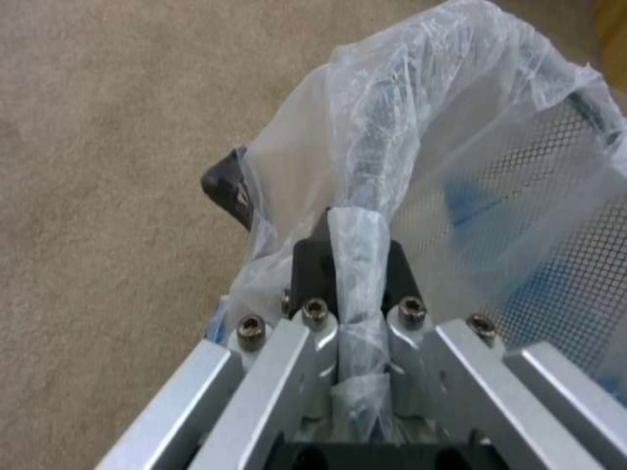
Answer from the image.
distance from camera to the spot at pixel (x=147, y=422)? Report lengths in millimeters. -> 66
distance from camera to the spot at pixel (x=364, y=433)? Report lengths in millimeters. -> 90
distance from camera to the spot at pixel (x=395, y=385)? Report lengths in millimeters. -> 96
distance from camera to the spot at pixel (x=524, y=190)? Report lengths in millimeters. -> 198
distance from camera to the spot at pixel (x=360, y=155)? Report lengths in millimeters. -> 108
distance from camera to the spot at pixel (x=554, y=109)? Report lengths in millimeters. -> 164
